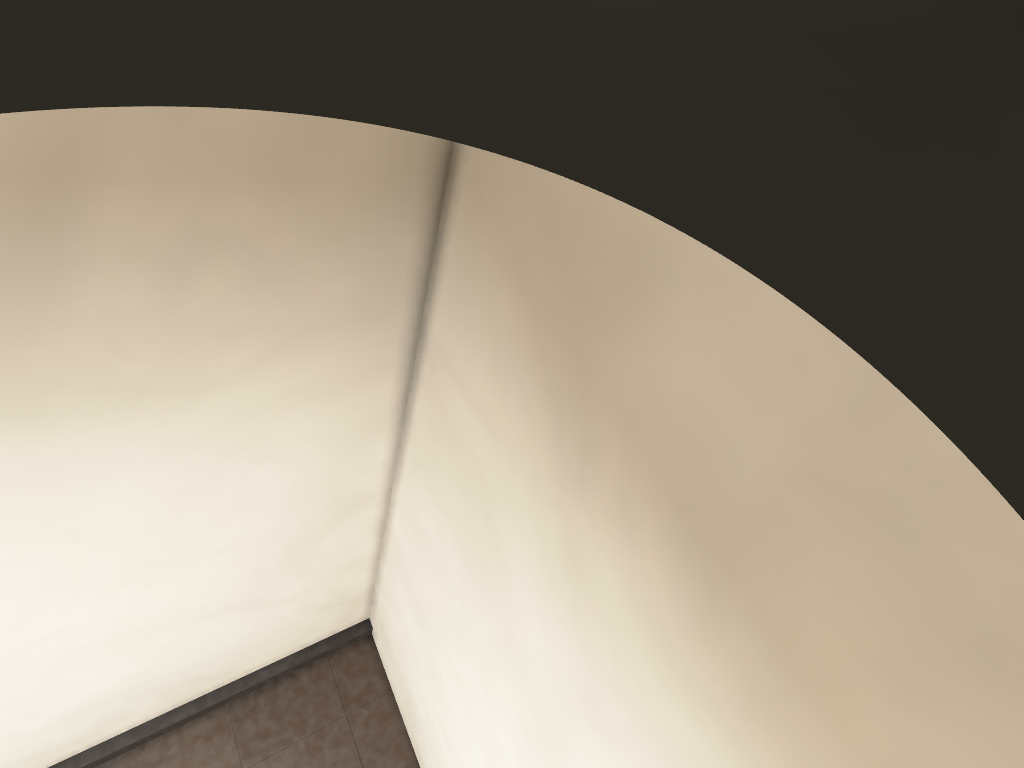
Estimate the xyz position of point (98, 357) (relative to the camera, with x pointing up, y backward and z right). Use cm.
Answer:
(3.1, -63.9, -48.9)

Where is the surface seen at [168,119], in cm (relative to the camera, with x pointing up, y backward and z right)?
(23.4, -47.7, -30.3)

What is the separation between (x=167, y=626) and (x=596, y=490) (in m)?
1.364

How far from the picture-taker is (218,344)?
0.712 meters

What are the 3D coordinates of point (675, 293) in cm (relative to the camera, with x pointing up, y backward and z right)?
(6.8, -40.5, 12.3)

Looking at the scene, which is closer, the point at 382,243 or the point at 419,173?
the point at 419,173

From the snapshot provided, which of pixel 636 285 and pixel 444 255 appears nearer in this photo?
pixel 636 285

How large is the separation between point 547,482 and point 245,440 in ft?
1.817

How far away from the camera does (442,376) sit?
2.835 feet

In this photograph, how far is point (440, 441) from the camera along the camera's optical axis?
3.129 feet

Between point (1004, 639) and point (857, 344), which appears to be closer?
point (857, 344)

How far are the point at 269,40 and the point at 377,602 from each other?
2270mm

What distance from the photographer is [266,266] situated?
2.133 ft

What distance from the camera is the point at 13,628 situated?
1031mm

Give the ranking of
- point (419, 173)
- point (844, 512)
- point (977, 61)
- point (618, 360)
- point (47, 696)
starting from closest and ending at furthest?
point (977, 61) → point (844, 512) → point (618, 360) → point (419, 173) → point (47, 696)

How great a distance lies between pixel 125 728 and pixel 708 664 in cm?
234.8

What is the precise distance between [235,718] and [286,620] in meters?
0.703

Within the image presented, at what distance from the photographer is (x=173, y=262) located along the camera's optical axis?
0.588 meters

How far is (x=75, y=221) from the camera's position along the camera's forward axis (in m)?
0.507

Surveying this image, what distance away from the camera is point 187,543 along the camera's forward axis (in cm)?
109.1

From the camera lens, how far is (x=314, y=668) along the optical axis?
2.314 metres

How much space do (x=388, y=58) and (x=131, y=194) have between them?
629 millimetres

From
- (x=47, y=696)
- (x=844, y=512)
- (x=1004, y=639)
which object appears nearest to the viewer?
(x=1004, y=639)
